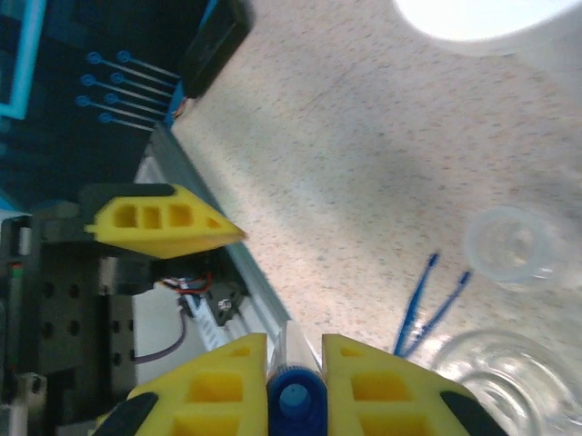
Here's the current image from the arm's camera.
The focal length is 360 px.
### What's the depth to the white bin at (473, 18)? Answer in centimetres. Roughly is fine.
8

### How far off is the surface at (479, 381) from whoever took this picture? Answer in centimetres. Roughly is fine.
18

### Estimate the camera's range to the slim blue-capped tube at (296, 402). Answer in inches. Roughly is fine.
3

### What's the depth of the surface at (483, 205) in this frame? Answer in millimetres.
238

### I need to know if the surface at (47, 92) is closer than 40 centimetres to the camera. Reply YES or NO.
NO

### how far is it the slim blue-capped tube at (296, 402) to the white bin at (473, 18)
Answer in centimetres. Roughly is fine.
9

